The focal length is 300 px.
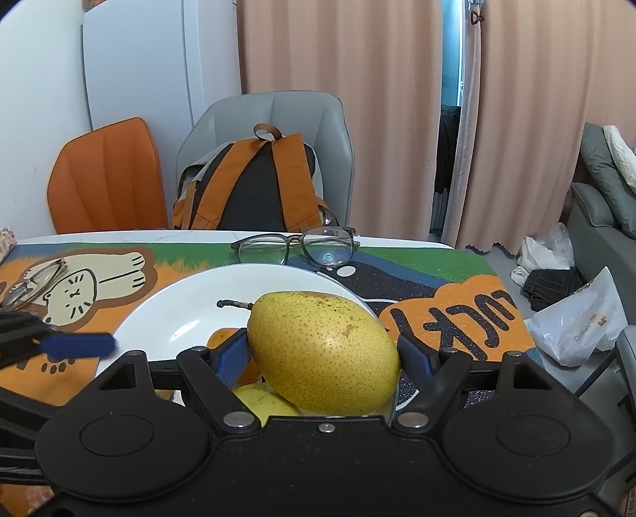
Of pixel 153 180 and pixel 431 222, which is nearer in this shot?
pixel 153 180

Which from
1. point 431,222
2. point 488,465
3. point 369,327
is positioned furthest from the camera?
point 431,222

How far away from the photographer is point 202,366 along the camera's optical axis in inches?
3.15

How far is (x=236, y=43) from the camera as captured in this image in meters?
1.000

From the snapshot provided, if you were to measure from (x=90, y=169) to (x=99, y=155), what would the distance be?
5.8 cm

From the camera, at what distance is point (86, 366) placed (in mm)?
192

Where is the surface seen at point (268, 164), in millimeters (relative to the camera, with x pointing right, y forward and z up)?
(-122, 595, 208)

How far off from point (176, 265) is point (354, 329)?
276 mm

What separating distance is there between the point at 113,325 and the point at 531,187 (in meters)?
1.745

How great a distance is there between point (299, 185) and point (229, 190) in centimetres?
14.9

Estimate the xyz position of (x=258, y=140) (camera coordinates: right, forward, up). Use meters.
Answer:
(-0.156, 0.629, 0.281)

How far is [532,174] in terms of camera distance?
1240mm

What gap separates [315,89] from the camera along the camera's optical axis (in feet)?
3.808

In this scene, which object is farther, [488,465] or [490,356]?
[490,356]

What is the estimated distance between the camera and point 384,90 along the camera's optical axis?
1.128 metres

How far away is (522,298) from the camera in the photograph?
1.264 metres

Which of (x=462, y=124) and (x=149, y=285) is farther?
(x=462, y=124)

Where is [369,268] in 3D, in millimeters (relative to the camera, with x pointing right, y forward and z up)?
(46, 307, -6)

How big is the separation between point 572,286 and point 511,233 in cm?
49.1

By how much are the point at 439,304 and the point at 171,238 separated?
1.129ft

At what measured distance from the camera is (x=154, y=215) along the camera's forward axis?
856mm

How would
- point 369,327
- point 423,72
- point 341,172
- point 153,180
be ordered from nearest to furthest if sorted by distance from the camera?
point 369,327
point 341,172
point 153,180
point 423,72

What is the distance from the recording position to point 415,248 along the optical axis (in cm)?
33.6
